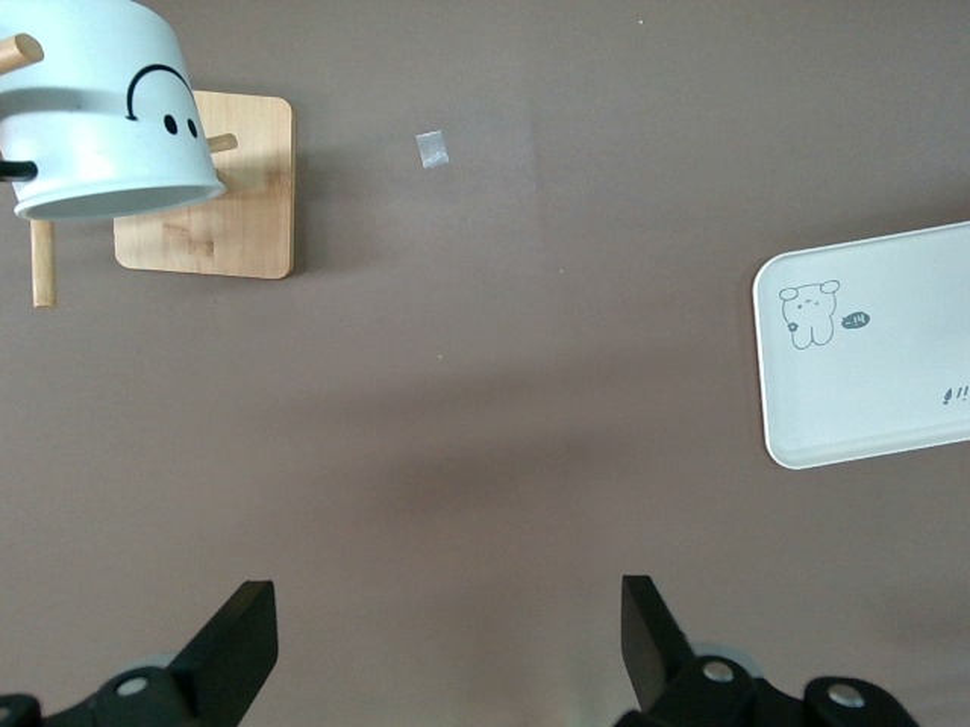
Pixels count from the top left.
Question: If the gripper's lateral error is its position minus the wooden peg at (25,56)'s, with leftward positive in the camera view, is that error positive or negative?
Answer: negative

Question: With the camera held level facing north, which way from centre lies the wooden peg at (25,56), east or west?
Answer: west

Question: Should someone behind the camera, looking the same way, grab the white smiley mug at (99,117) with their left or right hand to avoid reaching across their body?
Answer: left

